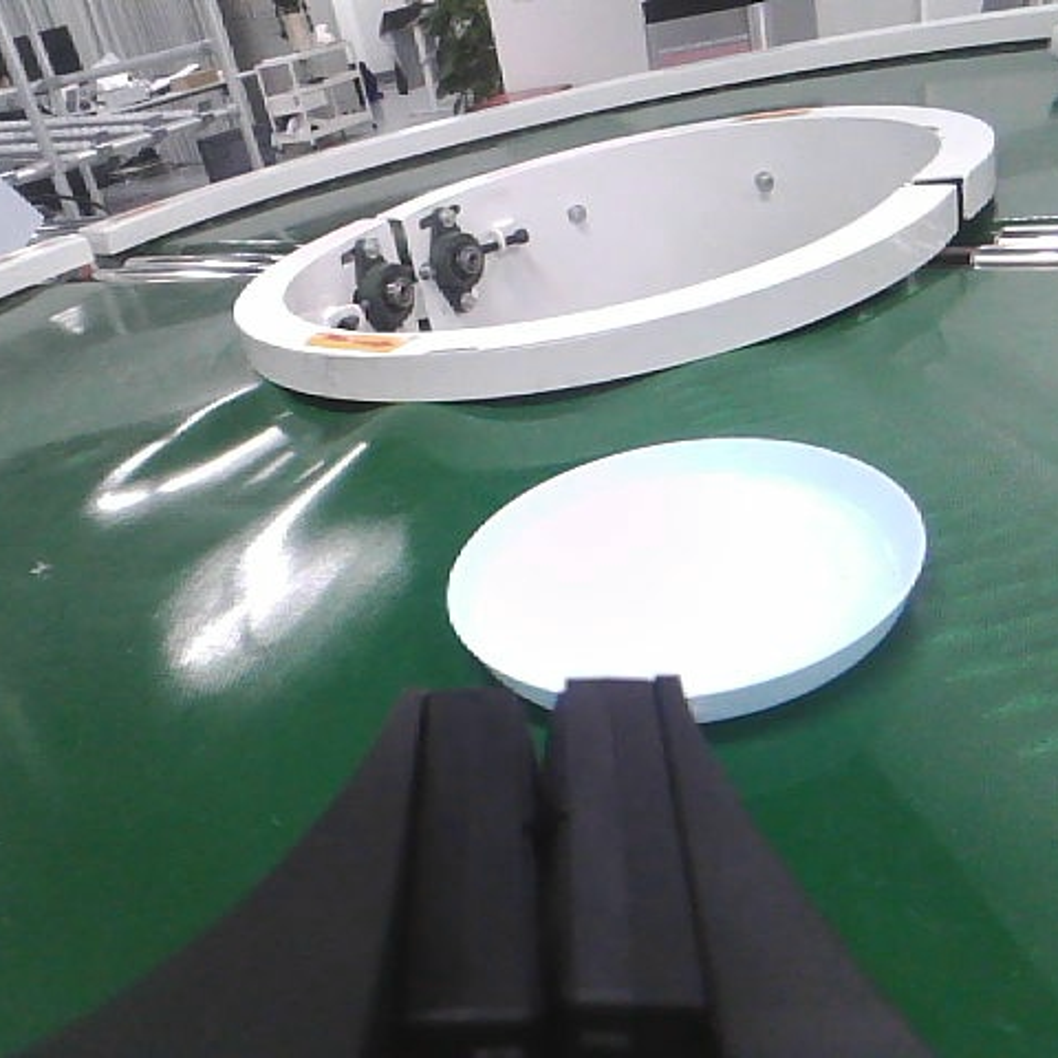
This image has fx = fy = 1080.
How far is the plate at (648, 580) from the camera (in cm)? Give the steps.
True size ≈ 17.6 cm
Opposite edges: (450, 580), (913, 580)
Size in pixels = 913 - 450 = 463 px
Distance = focal length × true size / size in pixels = 1080 × 17.6 / 463 = 41.1 cm
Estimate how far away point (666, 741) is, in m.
0.10
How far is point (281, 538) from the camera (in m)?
0.54
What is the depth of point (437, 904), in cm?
8.8
